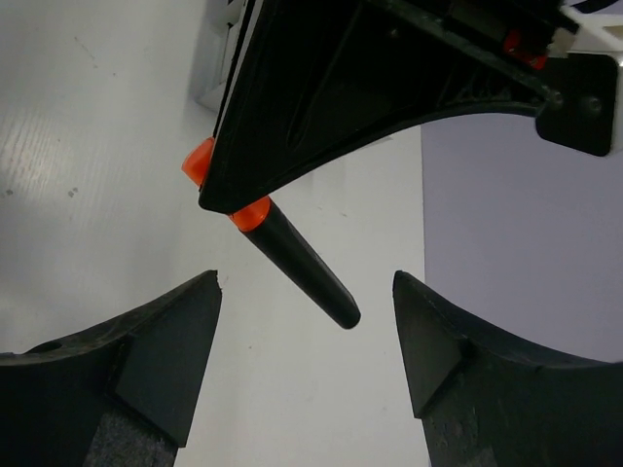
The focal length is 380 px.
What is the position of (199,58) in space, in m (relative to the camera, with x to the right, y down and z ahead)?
(-0.132, -0.188, 0.414)

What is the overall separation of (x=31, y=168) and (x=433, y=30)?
0.303m

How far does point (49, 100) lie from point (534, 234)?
0.673m

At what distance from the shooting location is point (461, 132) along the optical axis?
2.559 ft

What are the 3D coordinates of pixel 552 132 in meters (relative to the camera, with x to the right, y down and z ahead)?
(0.107, -0.045, 0.174)

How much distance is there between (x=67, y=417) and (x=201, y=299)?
6.6 centimetres

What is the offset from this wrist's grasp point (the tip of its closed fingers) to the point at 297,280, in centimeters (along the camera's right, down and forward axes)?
(-0.4, 0.3, 1.7)

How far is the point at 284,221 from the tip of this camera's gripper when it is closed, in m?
0.025

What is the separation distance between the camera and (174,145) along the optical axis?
375 mm

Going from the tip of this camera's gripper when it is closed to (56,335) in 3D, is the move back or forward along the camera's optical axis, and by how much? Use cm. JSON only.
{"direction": "forward", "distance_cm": 12.7}

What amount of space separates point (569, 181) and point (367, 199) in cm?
33.4

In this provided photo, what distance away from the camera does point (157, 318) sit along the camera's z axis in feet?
0.310

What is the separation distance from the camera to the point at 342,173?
0.586 m

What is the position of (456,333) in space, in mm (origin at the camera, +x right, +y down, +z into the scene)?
(30, 23, 85)

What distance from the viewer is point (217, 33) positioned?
440mm

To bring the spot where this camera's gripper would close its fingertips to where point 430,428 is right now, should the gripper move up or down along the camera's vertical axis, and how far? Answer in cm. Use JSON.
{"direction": "down", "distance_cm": 3.3}

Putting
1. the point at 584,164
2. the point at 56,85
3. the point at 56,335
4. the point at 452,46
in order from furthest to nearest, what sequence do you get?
the point at 584,164 > the point at 56,85 > the point at 56,335 > the point at 452,46

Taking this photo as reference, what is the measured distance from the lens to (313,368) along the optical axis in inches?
18.54

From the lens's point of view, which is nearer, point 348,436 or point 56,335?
point 56,335

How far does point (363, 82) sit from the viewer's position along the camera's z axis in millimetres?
117

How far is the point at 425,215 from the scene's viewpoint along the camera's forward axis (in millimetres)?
782

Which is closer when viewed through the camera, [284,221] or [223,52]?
[284,221]

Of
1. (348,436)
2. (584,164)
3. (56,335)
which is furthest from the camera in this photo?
(584,164)

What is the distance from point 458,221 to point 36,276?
659 mm

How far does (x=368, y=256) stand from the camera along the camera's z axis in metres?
0.602

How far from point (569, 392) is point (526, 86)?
0.358 feet
